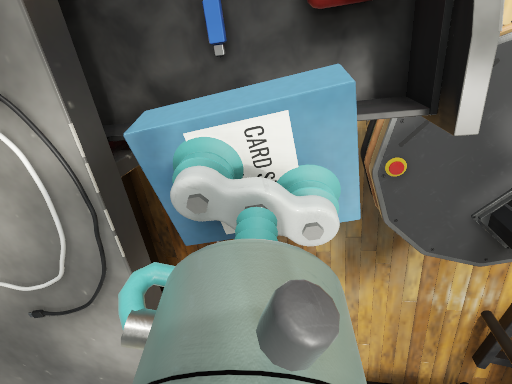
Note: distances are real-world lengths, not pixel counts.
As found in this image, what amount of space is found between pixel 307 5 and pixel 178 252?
1.153 m

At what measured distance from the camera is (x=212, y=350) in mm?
48

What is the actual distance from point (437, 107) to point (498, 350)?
4.579 feet

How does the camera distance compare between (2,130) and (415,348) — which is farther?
(415,348)

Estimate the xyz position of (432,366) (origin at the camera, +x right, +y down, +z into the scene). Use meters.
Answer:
(0.809, 0.799, 1.293)

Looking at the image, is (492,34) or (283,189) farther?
(492,34)

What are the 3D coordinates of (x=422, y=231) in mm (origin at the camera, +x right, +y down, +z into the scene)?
(430, 102, 729)

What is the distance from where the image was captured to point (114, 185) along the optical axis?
258 millimetres

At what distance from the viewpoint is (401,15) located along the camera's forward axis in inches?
10.28

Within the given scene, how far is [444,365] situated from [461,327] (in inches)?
9.94

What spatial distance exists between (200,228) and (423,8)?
257 millimetres

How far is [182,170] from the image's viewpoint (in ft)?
0.374

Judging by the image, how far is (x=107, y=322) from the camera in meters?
0.320

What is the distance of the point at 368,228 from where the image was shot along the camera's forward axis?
103.8 centimetres

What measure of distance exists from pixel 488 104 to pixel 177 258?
1.185 m

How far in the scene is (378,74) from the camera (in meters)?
0.286

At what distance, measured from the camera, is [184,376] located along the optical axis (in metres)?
0.047

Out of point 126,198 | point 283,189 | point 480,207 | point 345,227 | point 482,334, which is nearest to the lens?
point 283,189

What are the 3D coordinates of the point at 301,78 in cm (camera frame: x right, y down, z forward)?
(2.0, -4.9, 12.2)

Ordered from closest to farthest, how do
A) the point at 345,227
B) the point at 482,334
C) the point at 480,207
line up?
1. the point at 480,207
2. the point at 345,227
3. the point at 482,334

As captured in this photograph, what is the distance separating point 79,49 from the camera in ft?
1.075

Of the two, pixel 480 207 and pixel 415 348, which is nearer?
pixel 480 207

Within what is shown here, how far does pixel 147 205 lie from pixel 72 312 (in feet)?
2.927
